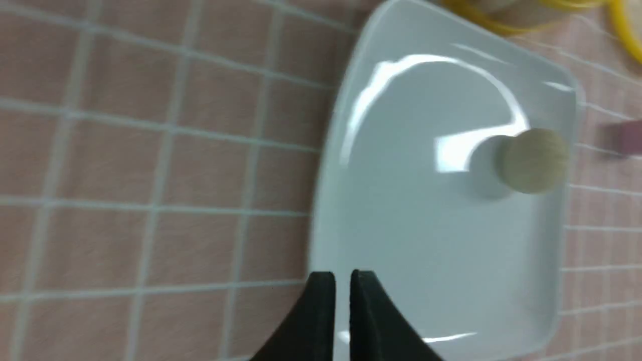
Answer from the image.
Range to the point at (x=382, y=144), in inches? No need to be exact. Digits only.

12

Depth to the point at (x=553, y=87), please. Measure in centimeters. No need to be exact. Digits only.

38

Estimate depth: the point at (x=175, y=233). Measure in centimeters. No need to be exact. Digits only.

24

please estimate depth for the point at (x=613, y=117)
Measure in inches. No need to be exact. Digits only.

18

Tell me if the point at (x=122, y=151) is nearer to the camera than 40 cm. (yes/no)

Yes

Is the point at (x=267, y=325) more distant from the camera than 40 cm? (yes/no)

No

